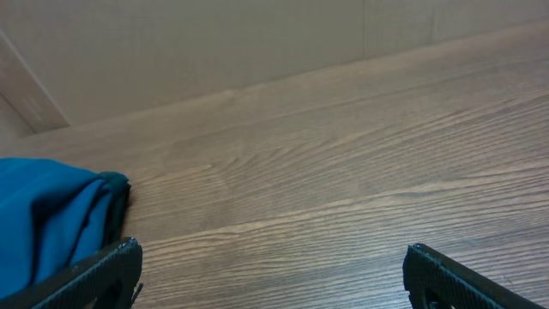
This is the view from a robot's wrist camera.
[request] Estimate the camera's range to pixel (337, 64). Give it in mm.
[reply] 603
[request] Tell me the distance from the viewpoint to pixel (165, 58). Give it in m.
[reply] 0.560
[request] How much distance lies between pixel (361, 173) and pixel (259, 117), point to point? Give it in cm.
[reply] 22.2
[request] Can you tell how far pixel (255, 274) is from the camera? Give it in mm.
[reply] 260
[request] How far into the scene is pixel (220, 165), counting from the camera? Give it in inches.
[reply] 15.8
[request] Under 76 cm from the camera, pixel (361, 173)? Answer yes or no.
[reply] yes
